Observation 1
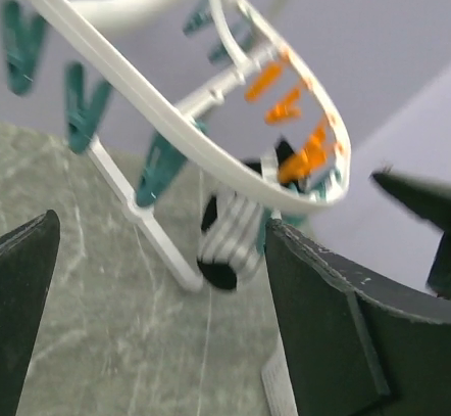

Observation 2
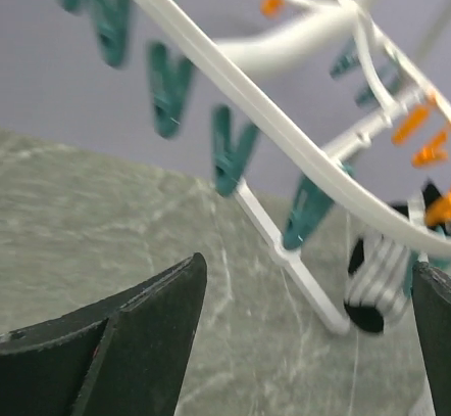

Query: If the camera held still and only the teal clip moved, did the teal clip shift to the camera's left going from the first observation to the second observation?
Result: no
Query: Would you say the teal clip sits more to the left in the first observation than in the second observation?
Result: yes
